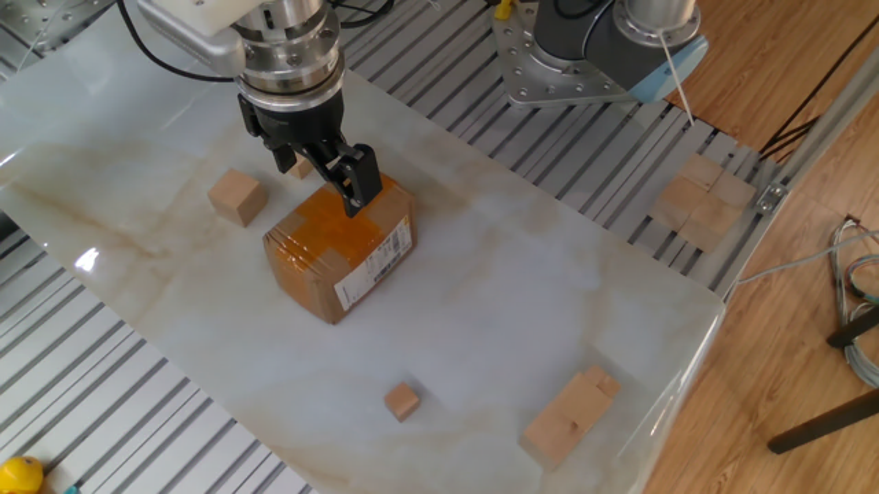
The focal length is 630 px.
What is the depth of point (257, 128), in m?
0.613
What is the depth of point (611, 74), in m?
0.918
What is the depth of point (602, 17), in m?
0.890
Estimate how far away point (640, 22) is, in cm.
81.6
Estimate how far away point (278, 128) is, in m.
0.518
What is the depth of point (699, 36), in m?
0.857
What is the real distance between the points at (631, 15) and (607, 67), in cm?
10.0
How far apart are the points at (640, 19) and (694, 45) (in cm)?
8.8
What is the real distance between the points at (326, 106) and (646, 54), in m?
0.514
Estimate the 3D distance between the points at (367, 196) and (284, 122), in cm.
10.6
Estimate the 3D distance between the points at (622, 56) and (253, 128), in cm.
52.5
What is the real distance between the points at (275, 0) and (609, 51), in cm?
59.9
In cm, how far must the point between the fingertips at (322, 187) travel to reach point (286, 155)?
4.8
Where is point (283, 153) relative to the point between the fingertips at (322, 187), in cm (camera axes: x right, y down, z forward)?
-3.7, -3.4, -1.0
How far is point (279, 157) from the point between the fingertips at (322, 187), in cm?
5.1
